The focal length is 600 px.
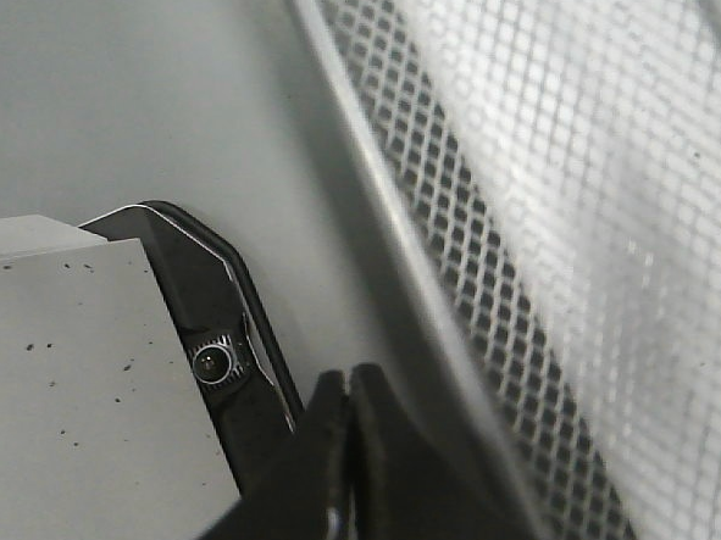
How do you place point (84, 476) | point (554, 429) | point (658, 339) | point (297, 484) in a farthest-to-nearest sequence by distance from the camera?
point (84, 476), point (554, 429), point (658, 339), point (297, 484)

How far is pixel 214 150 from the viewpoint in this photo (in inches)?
38.60

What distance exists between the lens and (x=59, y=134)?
100.1cm

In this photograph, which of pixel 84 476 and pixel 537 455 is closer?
pixel 537 455

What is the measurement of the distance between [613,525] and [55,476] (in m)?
0.46

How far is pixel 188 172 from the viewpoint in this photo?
0.98 m

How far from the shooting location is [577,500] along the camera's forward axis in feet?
0.71

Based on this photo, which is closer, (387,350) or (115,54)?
(387,350)

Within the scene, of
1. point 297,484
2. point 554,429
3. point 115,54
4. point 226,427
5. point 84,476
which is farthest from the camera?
point 115,54

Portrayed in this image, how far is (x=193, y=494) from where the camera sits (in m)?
0.66

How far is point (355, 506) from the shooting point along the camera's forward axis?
99 mm

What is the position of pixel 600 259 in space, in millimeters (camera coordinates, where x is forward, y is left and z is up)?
(200, -79, 4)

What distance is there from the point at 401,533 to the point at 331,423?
2.9 centimetres

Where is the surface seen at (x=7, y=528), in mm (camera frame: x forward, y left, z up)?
(450, 262, -192)

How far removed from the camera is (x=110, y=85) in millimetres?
1002

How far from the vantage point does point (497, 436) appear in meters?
0.23

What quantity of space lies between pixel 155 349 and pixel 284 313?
280 mm

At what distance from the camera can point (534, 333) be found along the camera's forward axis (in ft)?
0.70

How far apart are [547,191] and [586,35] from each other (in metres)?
0.06

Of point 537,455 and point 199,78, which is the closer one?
point 537,455

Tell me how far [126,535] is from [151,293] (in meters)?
0.28

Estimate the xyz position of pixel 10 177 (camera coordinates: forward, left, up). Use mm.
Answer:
(1001, 589, 156)

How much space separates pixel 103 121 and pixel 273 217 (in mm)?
337
